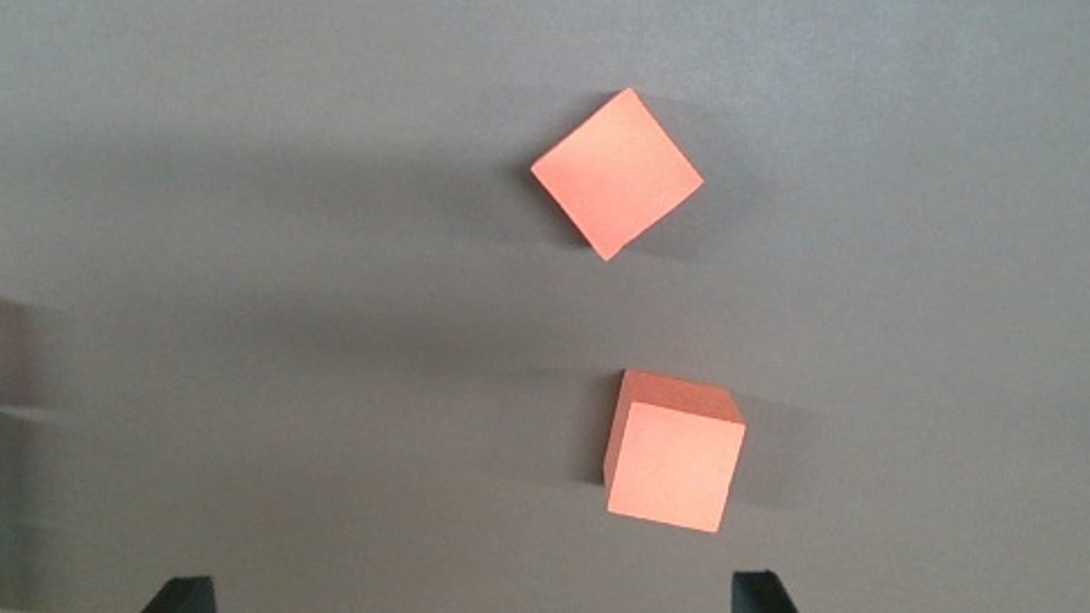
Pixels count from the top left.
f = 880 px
- What width must the gripper clear to close on the orange cube at (677, 435)?
- 6.4 centimeters
- So how far away from us is the orange cube at (677, 435) in this picture?
- 44.5 centimeters
